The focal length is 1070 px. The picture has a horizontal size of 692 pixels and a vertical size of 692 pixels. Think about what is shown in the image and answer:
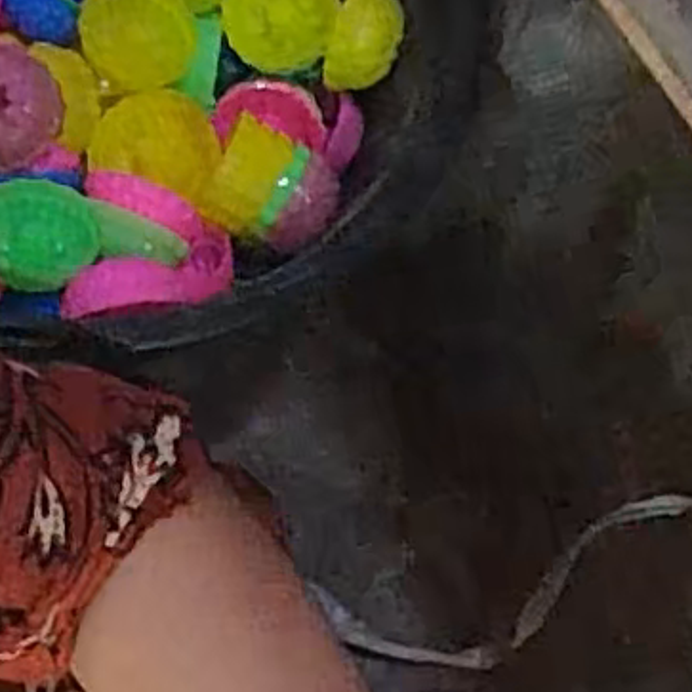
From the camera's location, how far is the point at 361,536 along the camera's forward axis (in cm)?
80.7

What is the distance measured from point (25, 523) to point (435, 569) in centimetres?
54.7

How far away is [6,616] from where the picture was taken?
29.4 cm

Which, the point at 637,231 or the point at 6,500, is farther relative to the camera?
the point at 637,231

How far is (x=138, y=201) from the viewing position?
50.8 cm

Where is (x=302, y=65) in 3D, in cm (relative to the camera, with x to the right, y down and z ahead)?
(-2.4, -15.1, 57.3)

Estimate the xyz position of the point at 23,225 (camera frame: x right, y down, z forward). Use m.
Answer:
(-0.153, -0.057, 0.495)

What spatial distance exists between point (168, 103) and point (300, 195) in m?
0.084

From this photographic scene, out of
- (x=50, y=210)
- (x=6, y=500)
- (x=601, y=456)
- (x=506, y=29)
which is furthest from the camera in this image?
(x=506, y=29)

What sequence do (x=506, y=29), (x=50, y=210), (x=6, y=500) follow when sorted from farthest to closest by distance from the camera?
(x=506, y=29)
(x=50, y=210)
(x=6, y=500)

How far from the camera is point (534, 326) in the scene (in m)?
0.974

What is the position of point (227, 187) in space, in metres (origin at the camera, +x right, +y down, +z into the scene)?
(-0.059, -0.079, 0.531)

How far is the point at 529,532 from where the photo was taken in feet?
2.668

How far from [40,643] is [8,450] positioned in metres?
0.078

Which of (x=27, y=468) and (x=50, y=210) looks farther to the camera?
(x=50, y=210)

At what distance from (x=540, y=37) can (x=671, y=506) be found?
464mm

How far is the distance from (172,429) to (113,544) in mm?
43

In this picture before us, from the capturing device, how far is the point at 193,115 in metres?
0.545

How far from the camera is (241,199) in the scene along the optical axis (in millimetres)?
534

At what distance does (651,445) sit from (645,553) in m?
0.131

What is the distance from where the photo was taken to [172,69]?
57.9 cm

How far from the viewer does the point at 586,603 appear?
84.8 centimetres

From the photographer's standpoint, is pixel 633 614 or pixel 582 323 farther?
pixel 582 323
